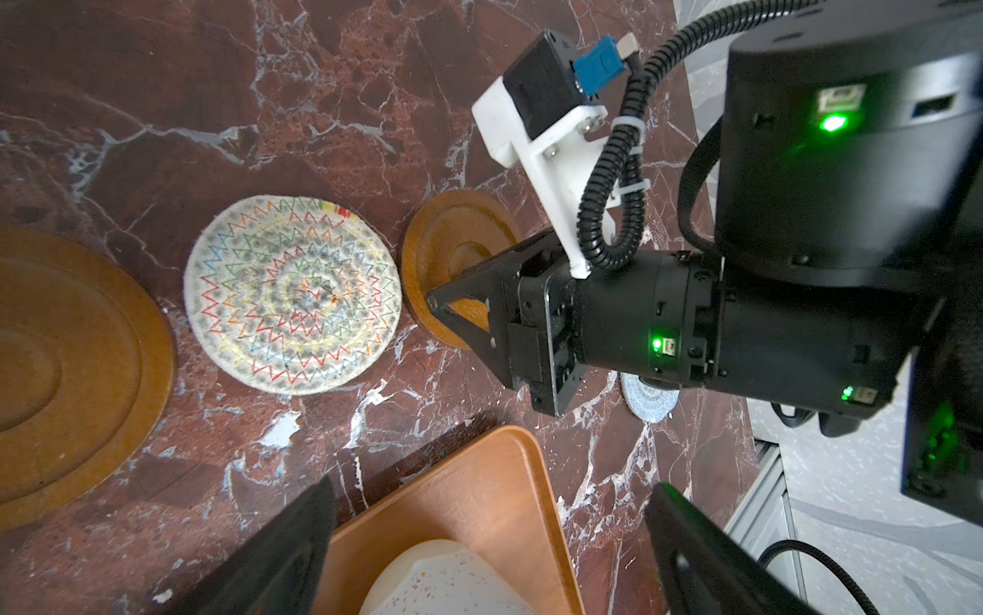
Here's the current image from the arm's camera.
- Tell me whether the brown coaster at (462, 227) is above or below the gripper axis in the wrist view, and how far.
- Up: 2.3cm.
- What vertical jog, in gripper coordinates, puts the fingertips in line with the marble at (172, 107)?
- Up: 9.3cm.
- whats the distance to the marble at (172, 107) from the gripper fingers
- About 22.7cm.
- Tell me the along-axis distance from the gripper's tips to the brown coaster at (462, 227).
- About 18.8cm.
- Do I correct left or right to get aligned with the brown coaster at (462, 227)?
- Left.
